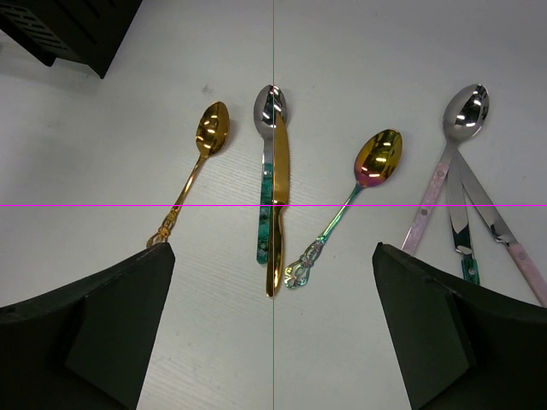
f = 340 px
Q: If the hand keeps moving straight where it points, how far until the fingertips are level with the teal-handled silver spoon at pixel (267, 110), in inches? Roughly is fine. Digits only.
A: 10
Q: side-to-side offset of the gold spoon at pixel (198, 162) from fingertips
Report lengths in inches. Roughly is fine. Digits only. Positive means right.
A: -4
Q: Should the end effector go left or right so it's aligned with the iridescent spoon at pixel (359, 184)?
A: right
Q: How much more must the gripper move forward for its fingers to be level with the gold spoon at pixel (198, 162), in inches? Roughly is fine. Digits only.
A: 9
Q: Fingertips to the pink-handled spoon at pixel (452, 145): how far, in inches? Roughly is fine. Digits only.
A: 12
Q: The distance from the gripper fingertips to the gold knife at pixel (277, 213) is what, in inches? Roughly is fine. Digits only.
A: 9
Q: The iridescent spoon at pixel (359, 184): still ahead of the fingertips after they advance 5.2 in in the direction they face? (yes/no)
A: Yes
